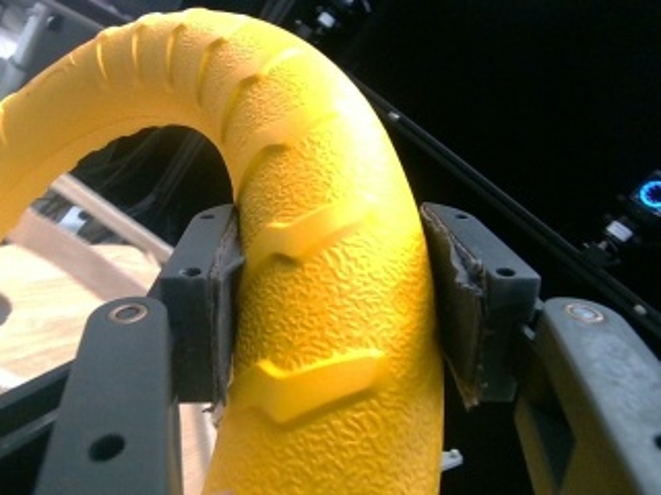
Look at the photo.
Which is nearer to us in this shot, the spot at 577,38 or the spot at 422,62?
The spot at 577,38.
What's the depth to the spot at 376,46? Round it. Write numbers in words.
One hundred twenty-six centimetres.
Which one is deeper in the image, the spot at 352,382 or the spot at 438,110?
The spot at 438,110.
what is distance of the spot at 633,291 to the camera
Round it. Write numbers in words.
One hundred centimetres.
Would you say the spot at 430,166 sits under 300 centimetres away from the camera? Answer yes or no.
Yes.
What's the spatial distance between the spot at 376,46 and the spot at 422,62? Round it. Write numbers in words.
Fifteen centimetres.
